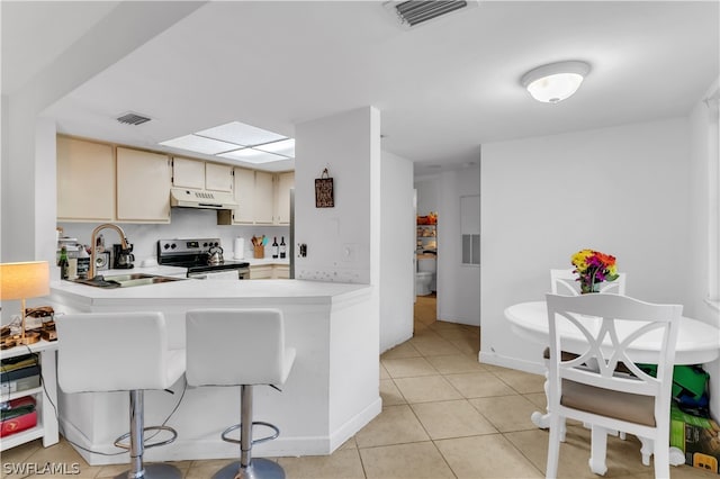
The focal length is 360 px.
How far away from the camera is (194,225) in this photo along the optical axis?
460cm

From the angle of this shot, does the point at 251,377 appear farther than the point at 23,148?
No

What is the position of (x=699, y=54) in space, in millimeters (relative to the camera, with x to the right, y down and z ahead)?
(1735, -947, 1849)

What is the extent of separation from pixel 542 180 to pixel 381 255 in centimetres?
176

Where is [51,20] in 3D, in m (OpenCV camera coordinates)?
(-1.78, -1.26, 2.08)

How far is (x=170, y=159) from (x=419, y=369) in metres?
3.49

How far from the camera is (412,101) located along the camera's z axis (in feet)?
8.13

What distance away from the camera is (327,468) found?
6.64 feet

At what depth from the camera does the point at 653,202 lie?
2912mm

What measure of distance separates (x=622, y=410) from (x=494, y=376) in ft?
5.73

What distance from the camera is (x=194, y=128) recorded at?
308cm

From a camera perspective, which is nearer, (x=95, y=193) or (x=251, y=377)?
(x=251, y=377)

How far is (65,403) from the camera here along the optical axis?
235cm

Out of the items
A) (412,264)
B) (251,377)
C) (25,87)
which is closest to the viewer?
(251,377)

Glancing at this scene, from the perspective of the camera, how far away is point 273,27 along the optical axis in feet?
5.27

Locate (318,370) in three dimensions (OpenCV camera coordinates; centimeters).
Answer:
(-25, 79, 217)

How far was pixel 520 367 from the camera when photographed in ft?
11.4

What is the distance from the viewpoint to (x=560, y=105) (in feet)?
8.43

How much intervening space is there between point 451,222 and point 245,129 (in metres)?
3.23

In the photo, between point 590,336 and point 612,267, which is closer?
point 590,336

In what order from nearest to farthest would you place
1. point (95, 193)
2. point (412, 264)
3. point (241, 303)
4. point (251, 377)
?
1. point (251, 377)
2. point (241, 303)
3. point (95, 193)
4. point (412, 264)

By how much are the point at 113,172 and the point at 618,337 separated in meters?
4.26

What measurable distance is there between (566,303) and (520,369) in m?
2.06
